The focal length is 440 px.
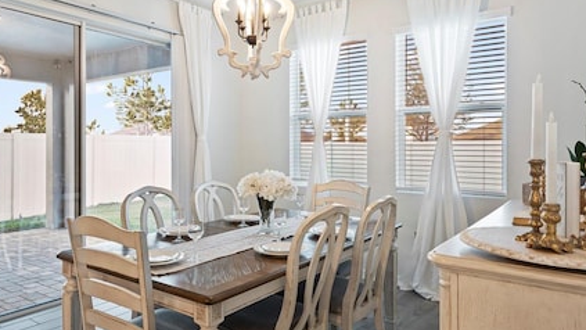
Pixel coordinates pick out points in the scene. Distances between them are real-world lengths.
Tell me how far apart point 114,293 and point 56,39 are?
8.43 feet

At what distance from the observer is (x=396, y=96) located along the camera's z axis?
409 cm

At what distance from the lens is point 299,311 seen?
7.18 feet

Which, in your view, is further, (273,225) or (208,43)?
(208,43)

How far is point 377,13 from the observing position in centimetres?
415

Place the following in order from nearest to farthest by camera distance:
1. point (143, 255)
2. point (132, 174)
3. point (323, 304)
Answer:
point (143, 255)
point (323, 304)
point (132, 174)

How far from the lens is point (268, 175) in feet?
8.16

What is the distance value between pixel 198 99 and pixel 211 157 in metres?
0.63

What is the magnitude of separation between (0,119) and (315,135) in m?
2.71

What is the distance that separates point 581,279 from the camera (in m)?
1.04

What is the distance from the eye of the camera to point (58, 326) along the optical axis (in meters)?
2.93

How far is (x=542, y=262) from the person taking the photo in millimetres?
1092

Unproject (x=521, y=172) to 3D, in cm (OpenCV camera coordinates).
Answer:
(173, 6, 362)

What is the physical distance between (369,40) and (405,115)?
2.54 ft

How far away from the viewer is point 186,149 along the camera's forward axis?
14.1ft

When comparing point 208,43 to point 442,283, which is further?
point 208,43

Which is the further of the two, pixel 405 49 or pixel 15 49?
pixel 405 49

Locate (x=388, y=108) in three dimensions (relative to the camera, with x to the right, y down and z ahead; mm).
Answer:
(842, -505, 4117)

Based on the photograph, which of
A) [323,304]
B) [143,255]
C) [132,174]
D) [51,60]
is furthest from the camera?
[132,174]

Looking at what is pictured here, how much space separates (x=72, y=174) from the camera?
11.4 ft

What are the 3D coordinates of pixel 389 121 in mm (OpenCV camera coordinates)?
(854, -392, 4114)

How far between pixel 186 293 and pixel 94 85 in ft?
8.70

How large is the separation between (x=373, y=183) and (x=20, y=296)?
3106mm
